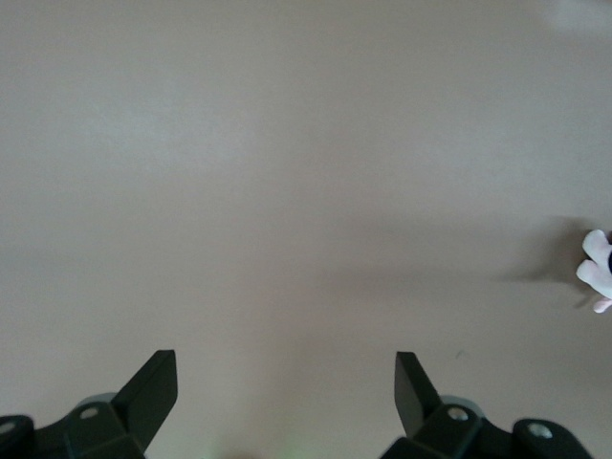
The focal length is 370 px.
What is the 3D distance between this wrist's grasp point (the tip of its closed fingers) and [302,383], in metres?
0.549

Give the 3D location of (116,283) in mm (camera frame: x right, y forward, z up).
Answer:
(-326, 622, -84)

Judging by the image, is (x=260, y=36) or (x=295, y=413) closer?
(x=260, y=36)

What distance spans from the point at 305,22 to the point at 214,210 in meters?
0.330

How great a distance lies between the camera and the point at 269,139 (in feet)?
1.963

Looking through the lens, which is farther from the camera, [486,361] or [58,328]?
[486,361]

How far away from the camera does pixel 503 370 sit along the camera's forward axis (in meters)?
0.690

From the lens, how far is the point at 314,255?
2.081ft

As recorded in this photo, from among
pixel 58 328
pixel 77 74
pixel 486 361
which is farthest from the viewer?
pixel 486 361

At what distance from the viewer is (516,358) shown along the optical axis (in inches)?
27.06

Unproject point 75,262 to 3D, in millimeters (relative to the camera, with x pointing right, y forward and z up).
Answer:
(-390, 613, -48)

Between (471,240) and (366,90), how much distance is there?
314 millimetres

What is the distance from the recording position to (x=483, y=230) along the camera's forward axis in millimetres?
645

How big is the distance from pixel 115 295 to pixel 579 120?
2.772 ft

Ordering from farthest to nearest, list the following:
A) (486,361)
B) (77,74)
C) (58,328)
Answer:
(486,361), (58,328), (77,74)

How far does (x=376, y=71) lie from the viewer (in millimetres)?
592

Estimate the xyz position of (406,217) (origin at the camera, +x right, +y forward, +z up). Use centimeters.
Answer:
(16.7, 63.4, 2.8)

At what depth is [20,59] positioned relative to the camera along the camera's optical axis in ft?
1.830

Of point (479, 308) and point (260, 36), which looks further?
point (479, 308)

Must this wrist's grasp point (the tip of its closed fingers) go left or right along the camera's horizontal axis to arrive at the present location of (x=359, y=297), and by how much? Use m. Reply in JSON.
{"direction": "right", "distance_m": 0.098}

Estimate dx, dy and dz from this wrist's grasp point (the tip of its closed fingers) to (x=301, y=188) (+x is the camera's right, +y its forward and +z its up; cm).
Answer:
(-0.2, 45.0, 13.6)

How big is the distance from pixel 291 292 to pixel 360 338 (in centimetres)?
15.2

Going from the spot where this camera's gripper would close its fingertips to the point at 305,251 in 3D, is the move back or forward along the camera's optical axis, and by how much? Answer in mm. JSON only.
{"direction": "forward", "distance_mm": 468}

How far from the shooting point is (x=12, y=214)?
1.949ft

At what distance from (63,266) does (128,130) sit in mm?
252

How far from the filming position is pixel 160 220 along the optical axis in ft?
1.999

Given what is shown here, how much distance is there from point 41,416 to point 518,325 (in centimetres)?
87.5
